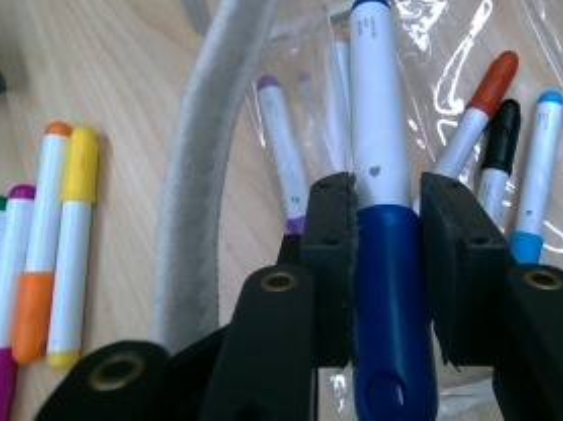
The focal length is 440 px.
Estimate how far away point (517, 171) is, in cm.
26.0
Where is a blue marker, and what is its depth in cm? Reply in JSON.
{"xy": [527, 241], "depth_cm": 23.5}
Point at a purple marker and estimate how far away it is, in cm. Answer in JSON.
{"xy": [270, 96], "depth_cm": 26.4}
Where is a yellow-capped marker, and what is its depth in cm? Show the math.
Position in the image: (79, 160)
Endpoints: (61, 368), (84, 126)
Apparent span = sqrt((84 - 61)^2 + (368 - 126)^2) = 243 px
Actual span: about 13.3 cm
Depth = focal length * actual span / apparent span = 440 * 13.3 / 243 = 24.1 cm
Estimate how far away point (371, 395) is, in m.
0.085
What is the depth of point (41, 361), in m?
0.241
